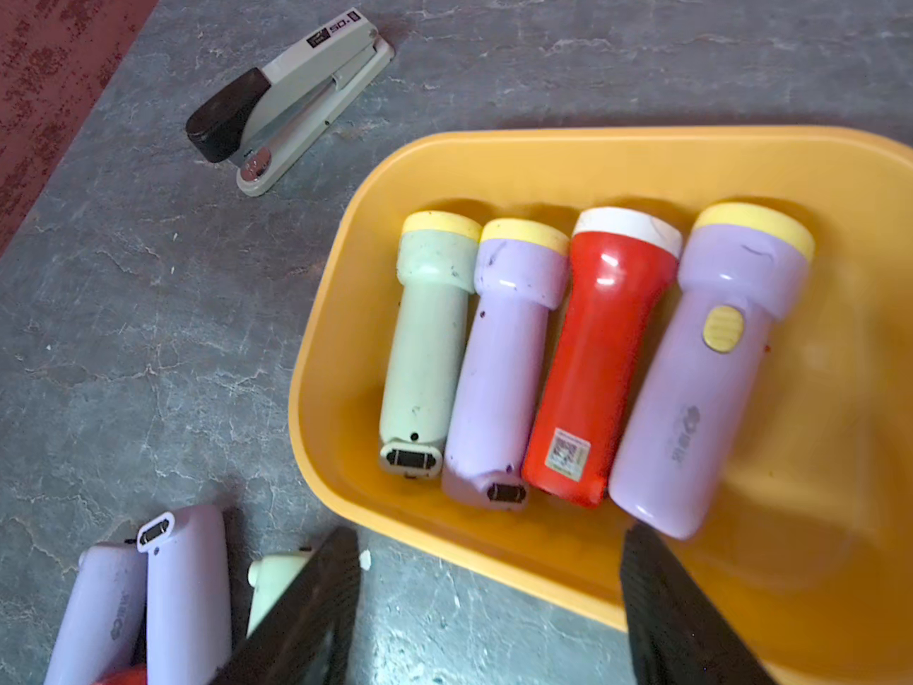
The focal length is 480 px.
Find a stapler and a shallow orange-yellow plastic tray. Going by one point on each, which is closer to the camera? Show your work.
Stapler: at (244, 126), depth ≈ 32.8 cm
Shallow orange-yellow plastic tray: at (856, 555), depth ≈ 17.3 cm
Comparison: 17.3 < 32.8
Answer: shallow orange-yellow plastic tray
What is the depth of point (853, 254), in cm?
19.4
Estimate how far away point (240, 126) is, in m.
0.33
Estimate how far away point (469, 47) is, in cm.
33.6
